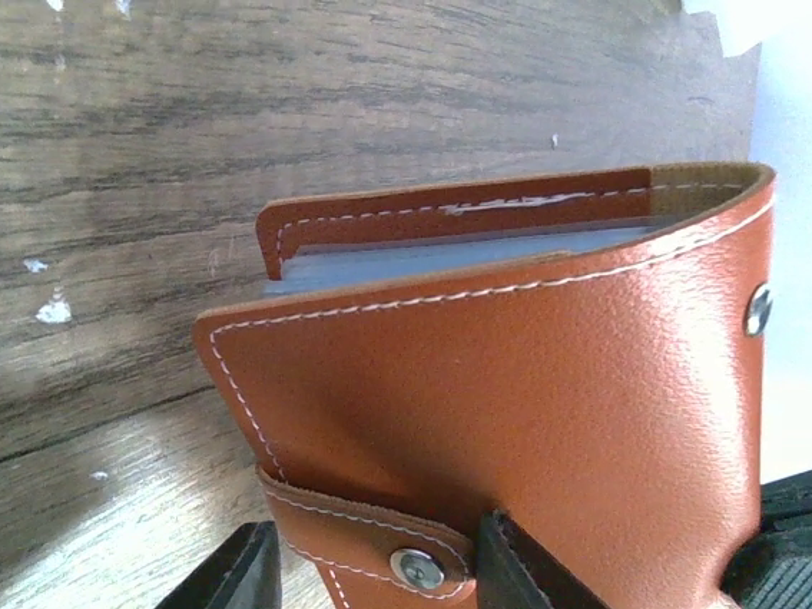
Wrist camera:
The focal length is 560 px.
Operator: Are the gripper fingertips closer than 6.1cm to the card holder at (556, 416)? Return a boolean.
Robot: true
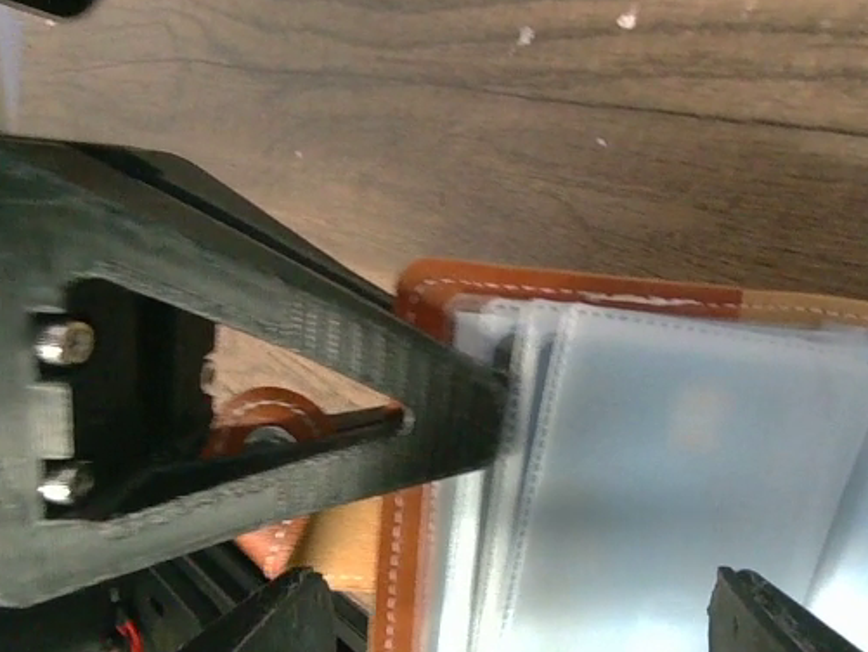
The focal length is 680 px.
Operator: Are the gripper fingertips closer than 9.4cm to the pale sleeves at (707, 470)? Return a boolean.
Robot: true
